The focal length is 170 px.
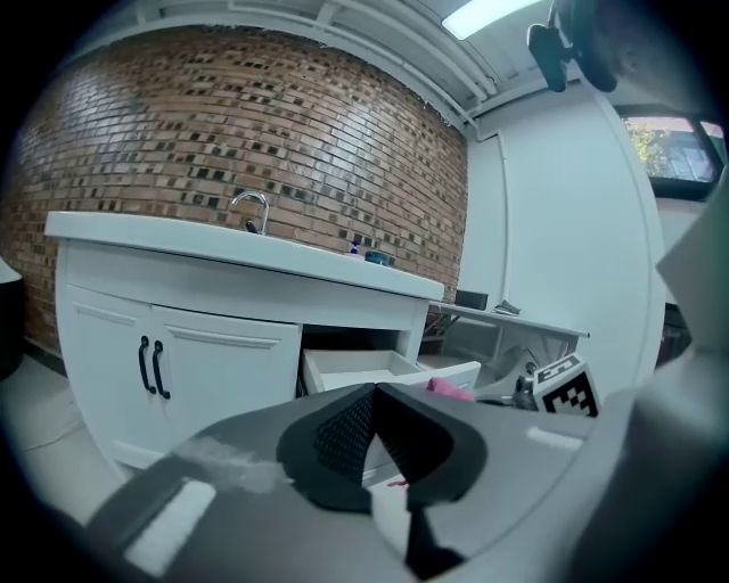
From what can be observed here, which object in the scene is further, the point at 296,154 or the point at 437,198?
the point at 437,198

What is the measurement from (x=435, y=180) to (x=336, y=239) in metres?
0.897

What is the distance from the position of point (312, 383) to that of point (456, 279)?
1322 millimetres

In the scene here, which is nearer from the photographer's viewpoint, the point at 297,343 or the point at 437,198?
the point at 297,343

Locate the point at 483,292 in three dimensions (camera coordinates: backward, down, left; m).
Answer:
(-1.109, -0.017, -0.832)

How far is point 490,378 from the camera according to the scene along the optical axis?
0.646 m

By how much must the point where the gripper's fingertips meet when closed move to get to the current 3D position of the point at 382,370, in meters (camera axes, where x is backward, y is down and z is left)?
(-0.357, 0.165, -0.032)

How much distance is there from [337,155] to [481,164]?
4.233 ft

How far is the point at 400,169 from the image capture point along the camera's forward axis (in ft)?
3.031

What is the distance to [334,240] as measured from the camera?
0.802 metres

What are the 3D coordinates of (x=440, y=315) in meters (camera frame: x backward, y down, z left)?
(-0.939, 0.124, -0.412)

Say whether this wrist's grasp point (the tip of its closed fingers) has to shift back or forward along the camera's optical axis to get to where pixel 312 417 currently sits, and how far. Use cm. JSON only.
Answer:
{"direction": "back", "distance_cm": 5.3}

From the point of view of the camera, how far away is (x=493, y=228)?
3.505ft

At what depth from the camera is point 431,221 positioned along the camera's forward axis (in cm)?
108.6

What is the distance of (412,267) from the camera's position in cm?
105.6

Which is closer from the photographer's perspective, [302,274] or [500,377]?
[302,274]

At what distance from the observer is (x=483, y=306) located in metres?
0.761

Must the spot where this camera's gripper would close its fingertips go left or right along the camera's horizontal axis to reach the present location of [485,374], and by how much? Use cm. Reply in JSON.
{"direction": "right", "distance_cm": 56.9}

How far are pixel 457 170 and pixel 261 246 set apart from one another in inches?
64.78

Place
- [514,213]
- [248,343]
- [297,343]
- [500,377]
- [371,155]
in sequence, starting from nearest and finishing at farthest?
[248,343] → [297,343] → [500,377] → [371,155] → [514,213]

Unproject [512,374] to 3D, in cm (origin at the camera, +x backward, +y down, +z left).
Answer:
(-51.3, 30.8, -55.3)

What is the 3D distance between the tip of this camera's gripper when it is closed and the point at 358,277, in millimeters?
238

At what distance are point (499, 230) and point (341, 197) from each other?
3.655 ft

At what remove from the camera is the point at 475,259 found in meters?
1.189

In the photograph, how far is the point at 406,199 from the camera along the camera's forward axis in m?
0.971

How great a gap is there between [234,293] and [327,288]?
0.175 meters

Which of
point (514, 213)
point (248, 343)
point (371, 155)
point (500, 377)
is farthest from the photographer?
point (514, 213)
